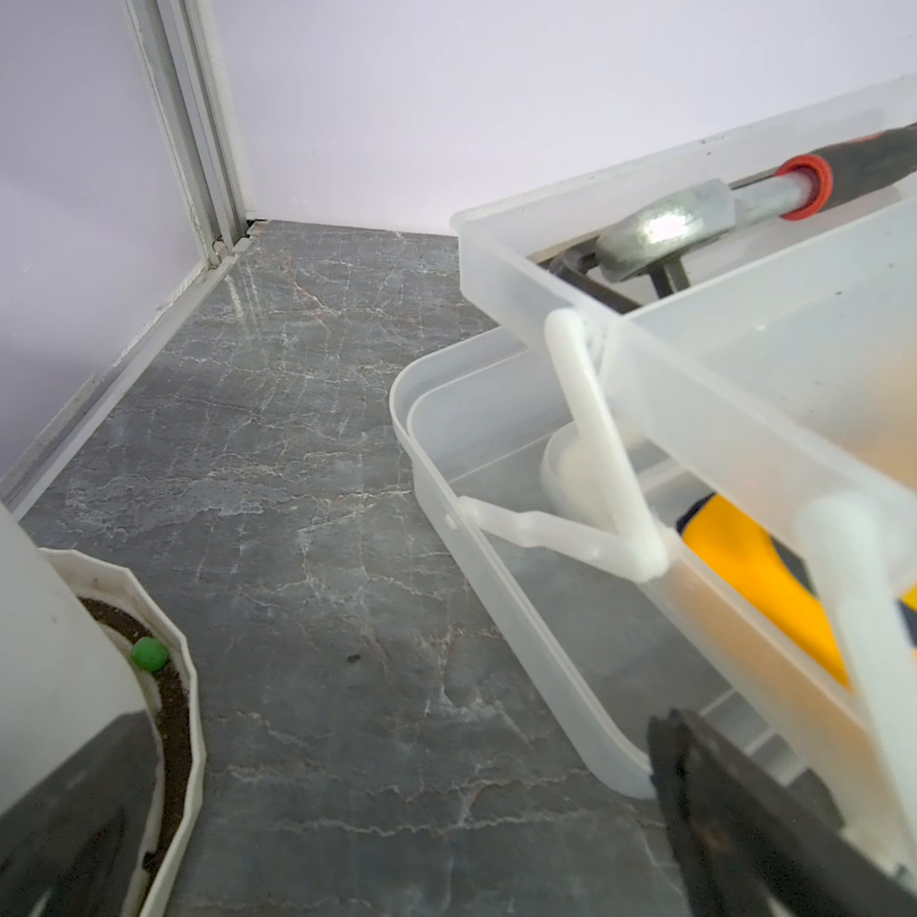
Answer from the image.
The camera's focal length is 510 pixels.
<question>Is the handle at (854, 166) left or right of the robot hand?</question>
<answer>Right.</answer>
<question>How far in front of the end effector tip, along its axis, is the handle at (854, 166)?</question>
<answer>About 11.3 cm.</answer>
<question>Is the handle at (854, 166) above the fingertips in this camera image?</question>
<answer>Yes.</answer>
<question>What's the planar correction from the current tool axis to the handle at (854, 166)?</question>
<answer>Right 14.0 cm and up 9.0 cm.</answer>
